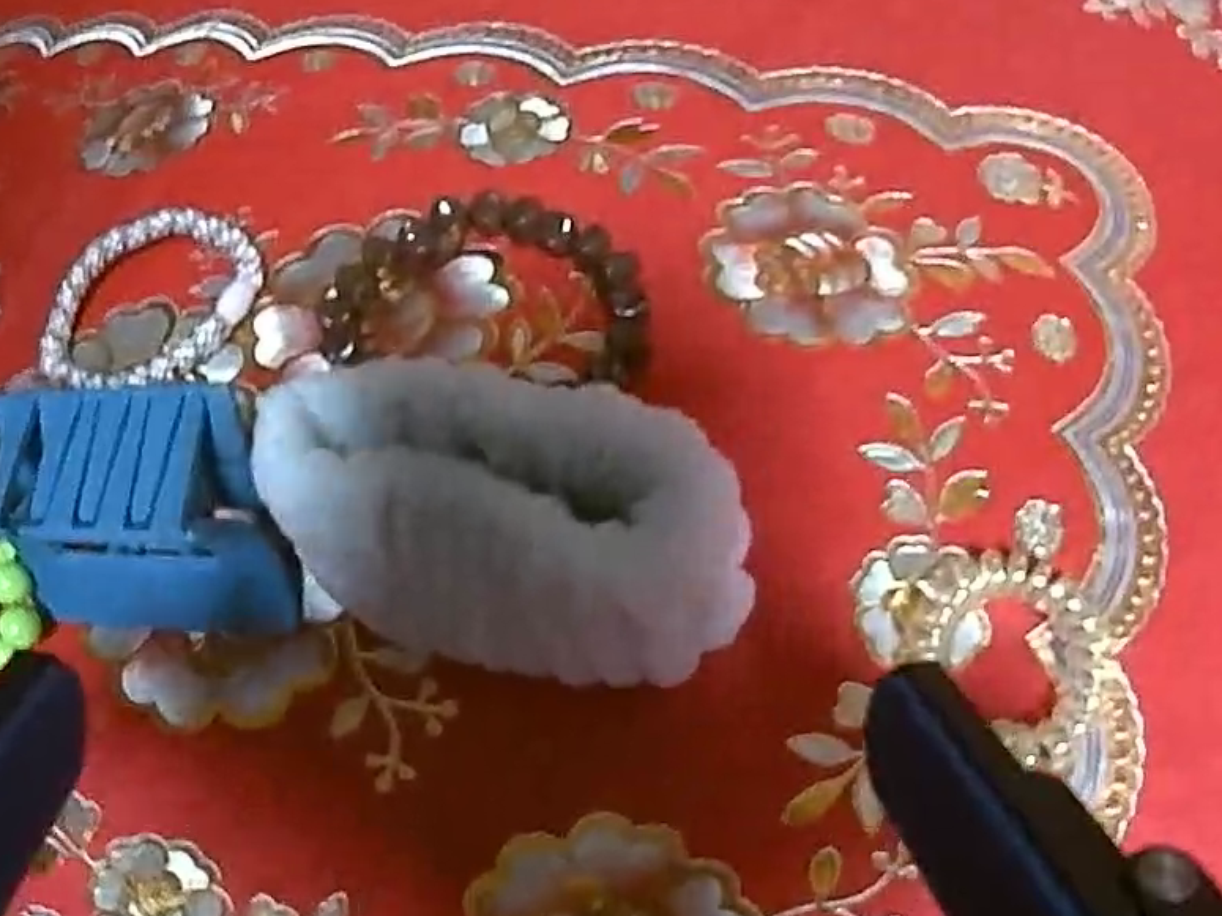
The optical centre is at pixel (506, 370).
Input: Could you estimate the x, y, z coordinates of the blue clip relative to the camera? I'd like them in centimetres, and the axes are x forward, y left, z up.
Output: [15.4, 5.7, -1.9]
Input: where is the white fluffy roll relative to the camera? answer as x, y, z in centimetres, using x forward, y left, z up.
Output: [14.2, -0.4, -1.9]
